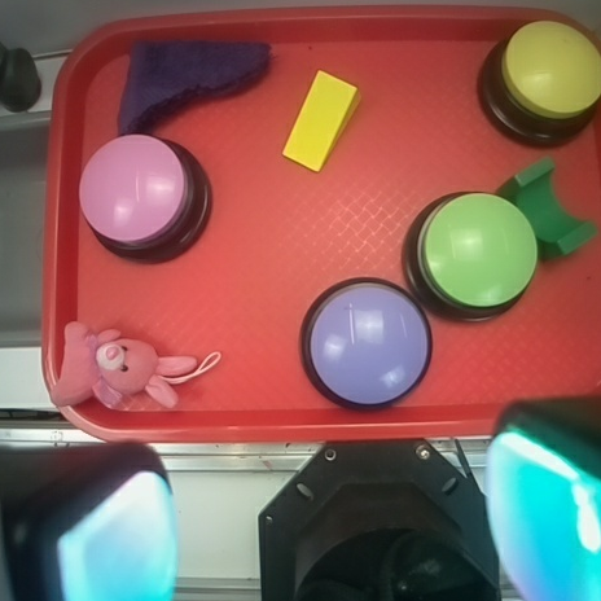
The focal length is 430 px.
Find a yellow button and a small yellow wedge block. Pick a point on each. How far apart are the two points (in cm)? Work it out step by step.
Yellow button: at (553, 66), depth ≈ 26.7 cm
Small yellow wedge block: at (330, 101), depth ≈ 28.5 cm
Difference across the image ≈ 14.8 cm
Depth difference = 28.5 − 26.7 = 1.8 cm
Distance = √(difference across the image² + depth difference²) = √(14.8² + 1.8²) = 14.9 cm
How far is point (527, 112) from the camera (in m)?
0.28
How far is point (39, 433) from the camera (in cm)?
29.3
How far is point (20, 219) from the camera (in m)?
0.30
